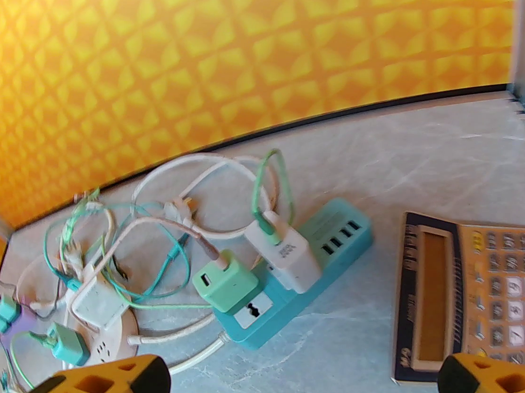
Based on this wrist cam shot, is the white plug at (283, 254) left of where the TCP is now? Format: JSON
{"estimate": true}

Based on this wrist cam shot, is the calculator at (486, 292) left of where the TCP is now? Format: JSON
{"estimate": false}

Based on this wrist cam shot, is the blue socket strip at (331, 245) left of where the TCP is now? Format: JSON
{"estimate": false}

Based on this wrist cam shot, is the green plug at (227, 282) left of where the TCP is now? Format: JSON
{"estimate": true}

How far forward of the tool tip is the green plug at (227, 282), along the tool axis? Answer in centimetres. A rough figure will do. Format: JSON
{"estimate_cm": 12}

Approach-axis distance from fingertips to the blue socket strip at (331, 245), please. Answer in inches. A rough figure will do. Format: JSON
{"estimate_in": 7}

